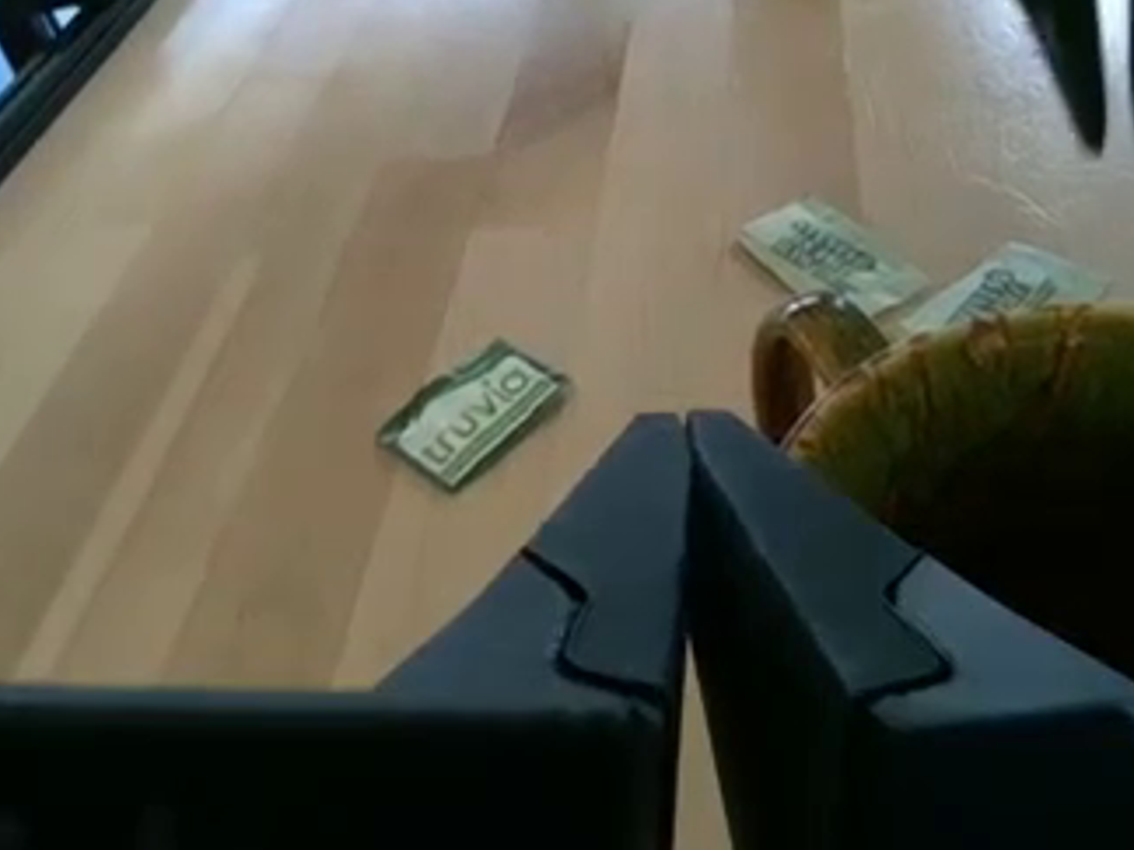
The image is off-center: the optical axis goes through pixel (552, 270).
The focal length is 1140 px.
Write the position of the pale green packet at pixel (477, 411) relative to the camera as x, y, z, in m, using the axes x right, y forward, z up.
(-0.023, 0.355, -0.044)

